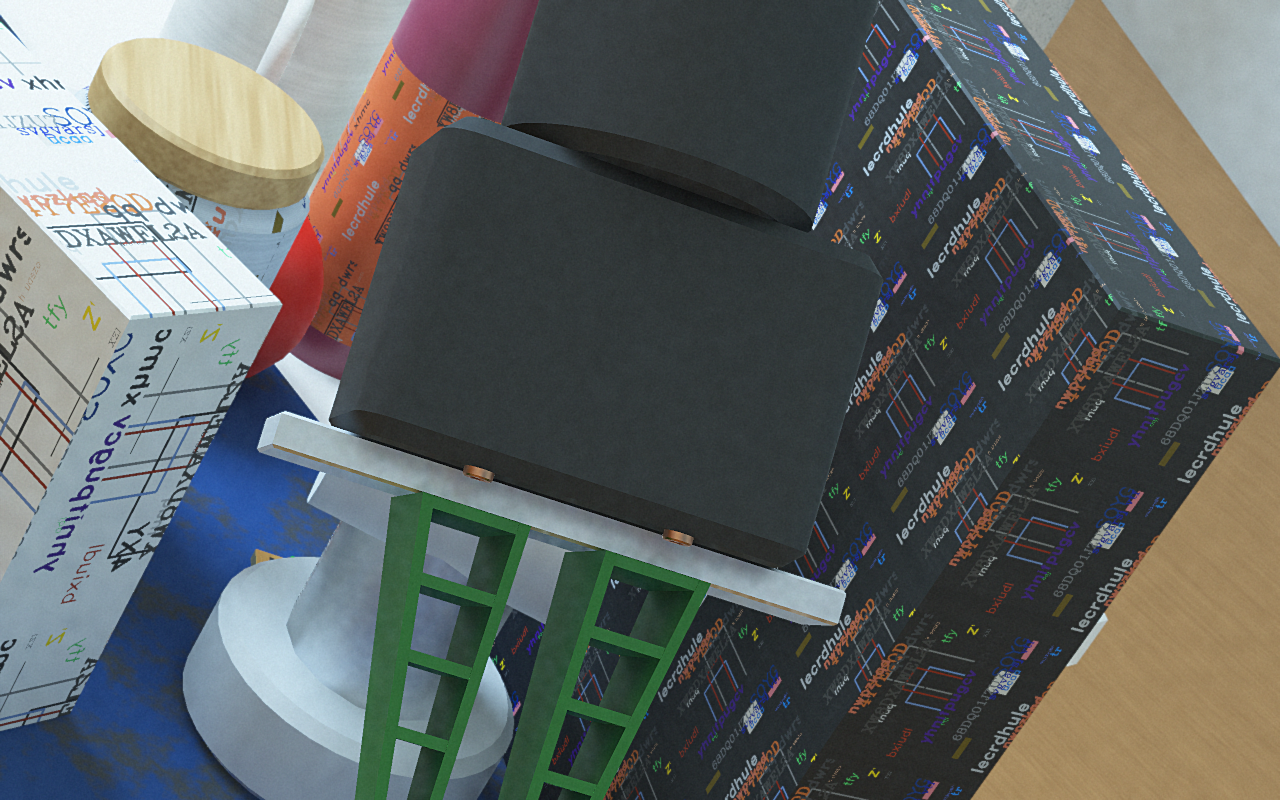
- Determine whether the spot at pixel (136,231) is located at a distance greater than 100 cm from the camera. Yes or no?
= No
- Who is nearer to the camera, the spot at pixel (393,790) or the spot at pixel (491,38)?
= spot at pixel (393,790)
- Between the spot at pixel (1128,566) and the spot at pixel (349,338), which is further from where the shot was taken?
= spot at pixel (349,338)
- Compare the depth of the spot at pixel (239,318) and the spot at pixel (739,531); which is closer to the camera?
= spot at pixel (739,531)
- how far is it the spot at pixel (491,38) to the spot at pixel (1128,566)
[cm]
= 36
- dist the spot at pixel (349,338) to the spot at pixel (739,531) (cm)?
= 64
